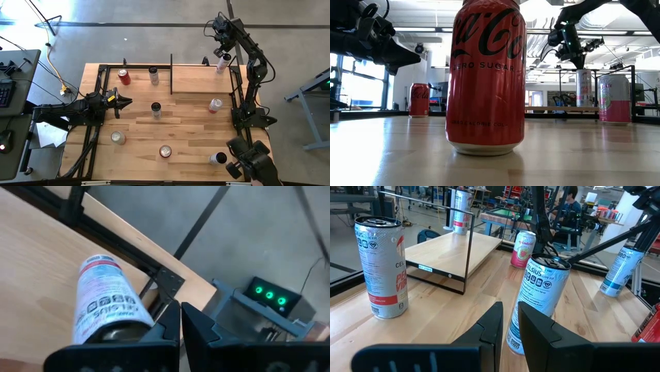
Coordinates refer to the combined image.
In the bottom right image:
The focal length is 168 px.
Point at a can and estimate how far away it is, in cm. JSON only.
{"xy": [538, 302], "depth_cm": 22.1}
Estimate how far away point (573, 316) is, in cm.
40.1
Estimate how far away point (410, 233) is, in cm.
320.1
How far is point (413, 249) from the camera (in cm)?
45.3
